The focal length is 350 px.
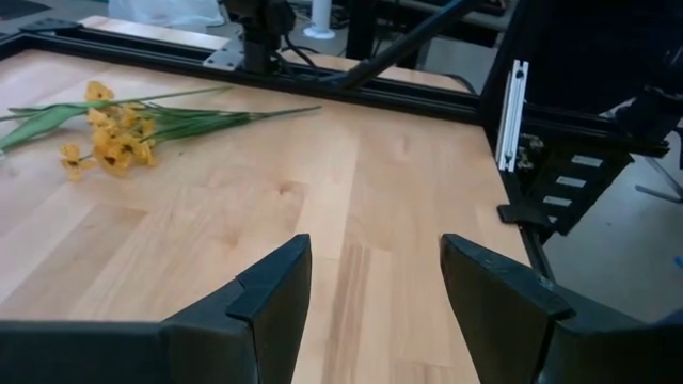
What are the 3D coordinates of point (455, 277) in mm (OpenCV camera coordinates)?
(31, 23, 97)

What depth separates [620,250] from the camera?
5.352 feet

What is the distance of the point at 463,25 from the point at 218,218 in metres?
0.795

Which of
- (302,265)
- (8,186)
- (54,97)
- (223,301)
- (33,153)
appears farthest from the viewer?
(54,97)

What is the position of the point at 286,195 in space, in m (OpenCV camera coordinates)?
(-0.061, 0.000, 0.367)

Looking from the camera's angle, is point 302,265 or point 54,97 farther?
point 54,97

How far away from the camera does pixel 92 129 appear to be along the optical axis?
412 millimetres

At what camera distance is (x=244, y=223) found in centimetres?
33.1

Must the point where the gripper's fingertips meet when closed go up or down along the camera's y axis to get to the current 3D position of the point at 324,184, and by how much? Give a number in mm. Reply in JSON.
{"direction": "up", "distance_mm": 32}

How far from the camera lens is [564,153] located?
541 mm

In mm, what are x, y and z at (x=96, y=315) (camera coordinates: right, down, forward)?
(-180, 87, 248)

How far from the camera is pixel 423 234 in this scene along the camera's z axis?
34.9 centimetres

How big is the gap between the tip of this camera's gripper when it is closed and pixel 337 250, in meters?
0.214

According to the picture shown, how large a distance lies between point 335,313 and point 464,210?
0.195 meters

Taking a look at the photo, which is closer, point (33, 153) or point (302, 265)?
point (302, 265)

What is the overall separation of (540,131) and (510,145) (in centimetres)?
11.5

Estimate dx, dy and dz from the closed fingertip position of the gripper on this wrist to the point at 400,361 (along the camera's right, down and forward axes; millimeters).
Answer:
(31, 101, 141)

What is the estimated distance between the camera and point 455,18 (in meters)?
0.464

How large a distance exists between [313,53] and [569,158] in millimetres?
483

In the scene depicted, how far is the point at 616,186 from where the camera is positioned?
206.1 centimetres

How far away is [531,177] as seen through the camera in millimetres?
583

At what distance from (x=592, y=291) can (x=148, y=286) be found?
1.680 m

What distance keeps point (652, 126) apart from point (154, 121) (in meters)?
0.686

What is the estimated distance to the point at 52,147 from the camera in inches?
14.87

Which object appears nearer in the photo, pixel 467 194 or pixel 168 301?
pixel 168 301

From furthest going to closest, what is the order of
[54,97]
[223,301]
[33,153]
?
1. [54,97]
2. [33,153]
3. [223,301]

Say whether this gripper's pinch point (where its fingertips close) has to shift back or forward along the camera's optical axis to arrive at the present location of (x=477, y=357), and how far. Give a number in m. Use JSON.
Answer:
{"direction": "back", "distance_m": 0.024}
